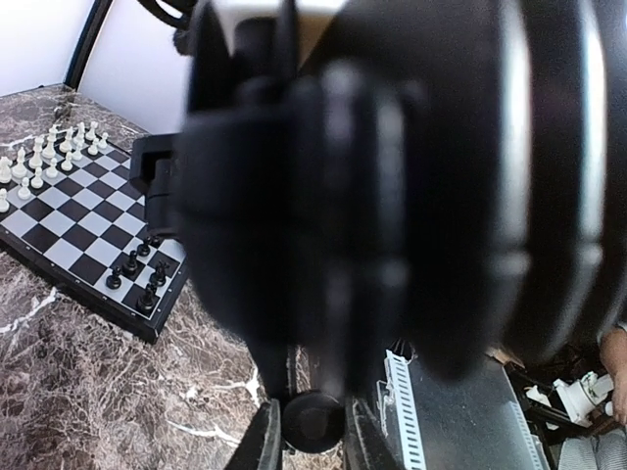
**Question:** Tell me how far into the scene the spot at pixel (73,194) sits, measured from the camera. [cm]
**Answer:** 33.8

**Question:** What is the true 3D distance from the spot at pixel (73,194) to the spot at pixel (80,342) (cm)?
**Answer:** 19.3

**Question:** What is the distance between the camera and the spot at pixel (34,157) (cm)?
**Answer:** 31.7

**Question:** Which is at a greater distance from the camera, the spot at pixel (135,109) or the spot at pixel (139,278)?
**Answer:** spot at pixel (135,109)

